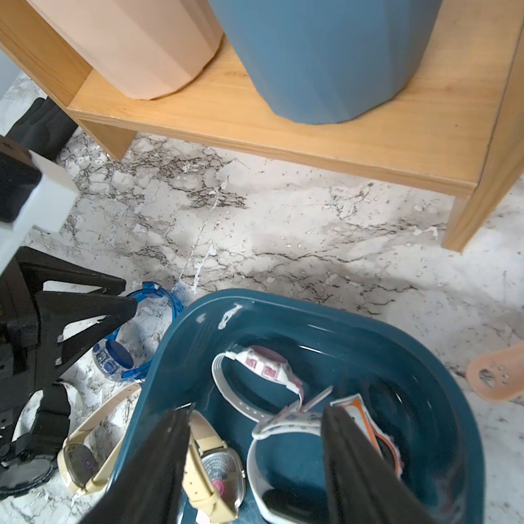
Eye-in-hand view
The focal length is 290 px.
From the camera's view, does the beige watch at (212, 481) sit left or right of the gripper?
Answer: left
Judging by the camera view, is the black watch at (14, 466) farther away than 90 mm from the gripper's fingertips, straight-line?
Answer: yes
